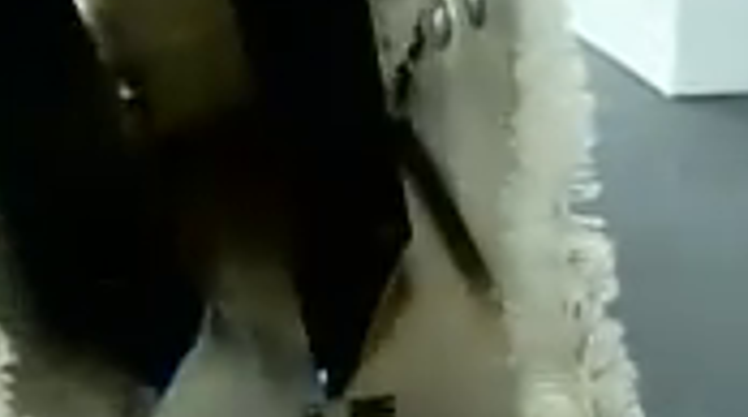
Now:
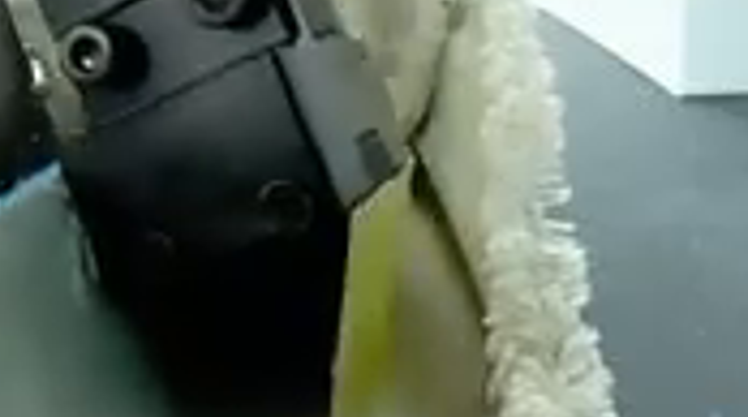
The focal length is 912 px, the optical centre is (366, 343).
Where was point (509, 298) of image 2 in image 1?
moved
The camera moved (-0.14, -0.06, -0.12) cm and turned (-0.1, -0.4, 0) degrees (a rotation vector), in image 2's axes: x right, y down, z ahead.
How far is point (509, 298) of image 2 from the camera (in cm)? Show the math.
In image 1: it moved, so can't triangulate
Depth by eye ≈ 9.7 cm
